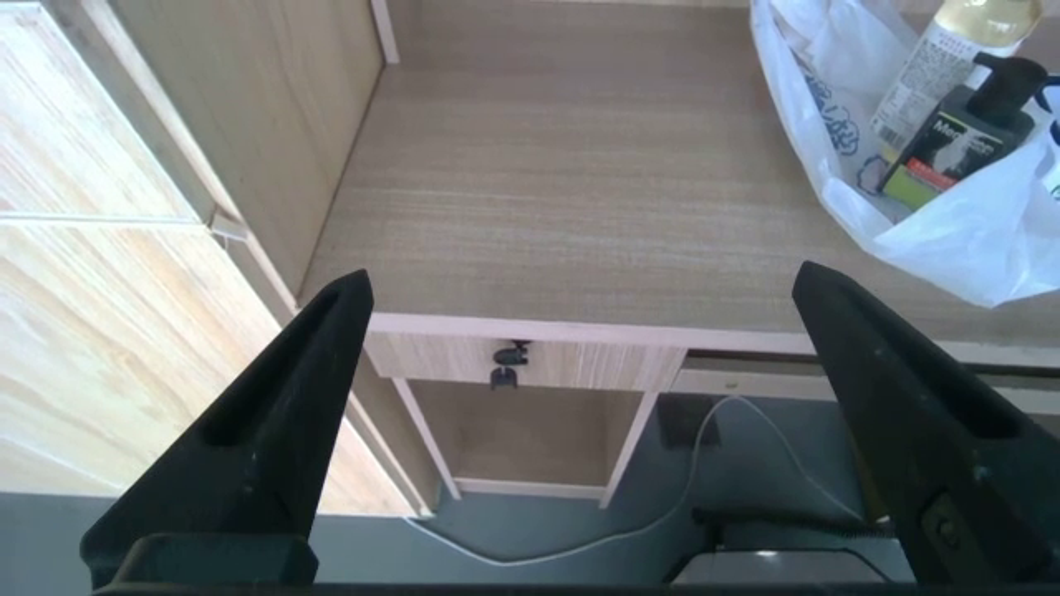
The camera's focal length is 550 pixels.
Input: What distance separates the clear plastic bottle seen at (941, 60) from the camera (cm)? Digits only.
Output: 42.3
